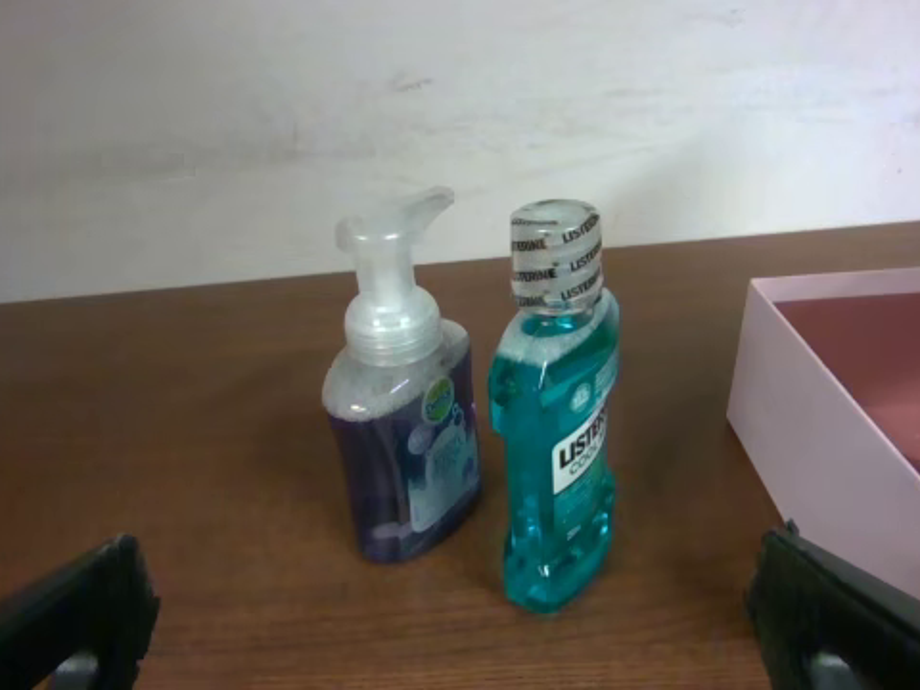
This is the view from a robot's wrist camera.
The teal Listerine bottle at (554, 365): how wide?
4.4 cm

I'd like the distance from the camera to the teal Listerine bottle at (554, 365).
21.1 cm

